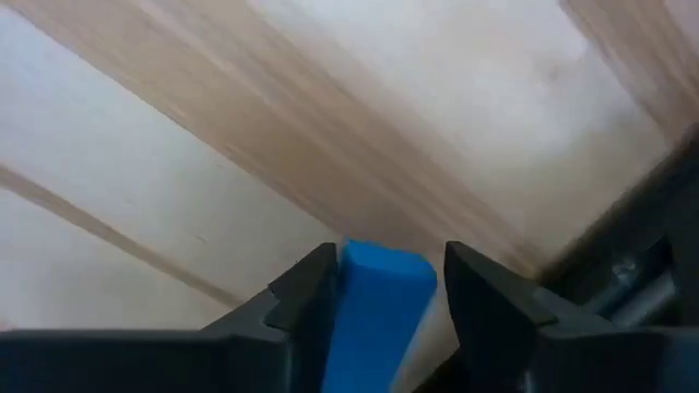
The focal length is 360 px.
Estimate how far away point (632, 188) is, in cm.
10.8
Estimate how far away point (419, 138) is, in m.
0.10
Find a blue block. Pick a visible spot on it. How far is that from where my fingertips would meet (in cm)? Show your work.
Where the fingertips would meet: pixel (387, 258), depth ≈ 10.9 cm
Blue block: pixel (387, 276), depth ≈ 9.2 cm
Forward = object depth − fingertip depth = 9.2 − 10.9 = -1.7 cm
Right of the fingertips ≈ -0.2 cm
Down from the fingertips ≈ 0.2 cm
Total distance = √(forward² + right² + down²) = √((-1.7)² + (-0.2)² + 0.2²) = 1.7 cm
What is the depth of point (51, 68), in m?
0.08
